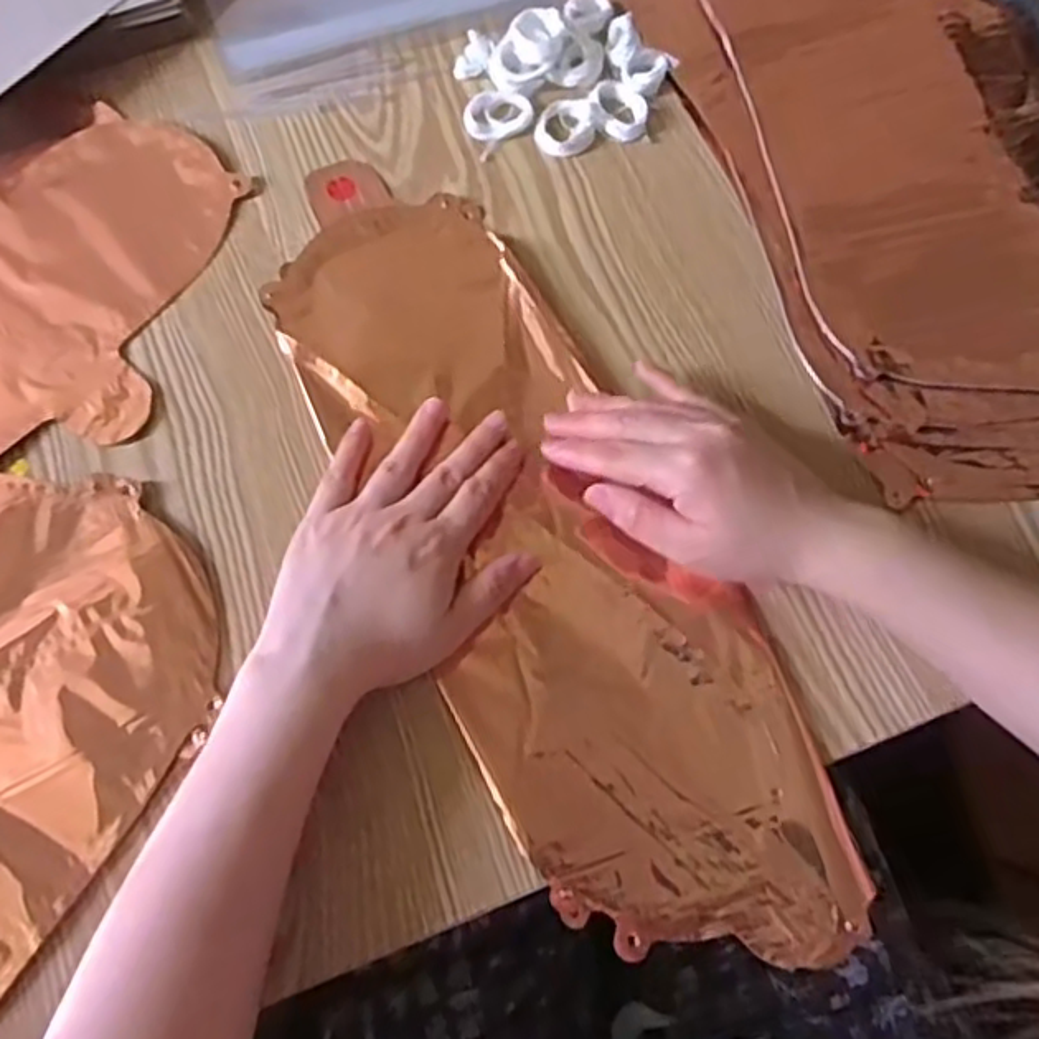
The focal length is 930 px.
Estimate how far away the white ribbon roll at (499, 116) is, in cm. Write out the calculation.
Endpoints: (462, 116), (535, 116)
True size ~ 4.0 cm
Size in the image = 535 - 462 = 73 px
Distance = focal length * true size / size in the image = 930 * 4.0 / 73 = 51.0 cm
